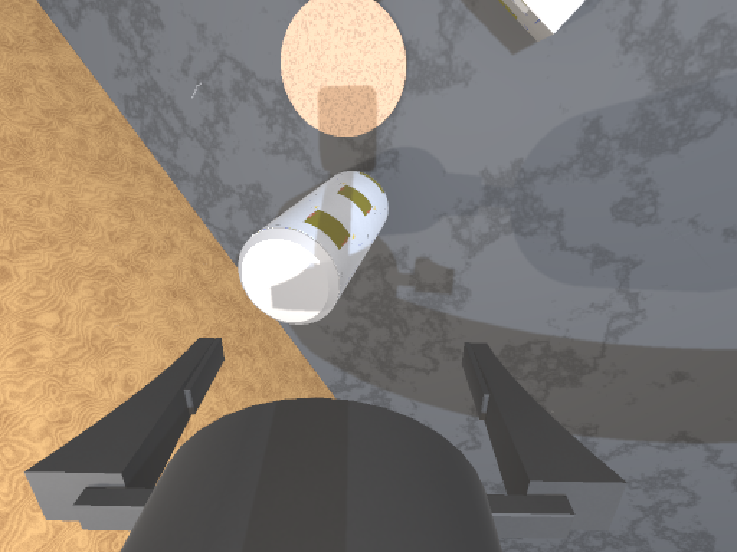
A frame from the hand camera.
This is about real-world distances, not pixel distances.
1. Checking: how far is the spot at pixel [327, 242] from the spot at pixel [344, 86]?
14 centimeters.
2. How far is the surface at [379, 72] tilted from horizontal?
0 degrees.
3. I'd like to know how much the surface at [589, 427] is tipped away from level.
0 degrees.
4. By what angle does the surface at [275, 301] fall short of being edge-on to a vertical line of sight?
90 degrees.
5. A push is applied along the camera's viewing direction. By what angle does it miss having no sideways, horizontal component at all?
29 degrees.
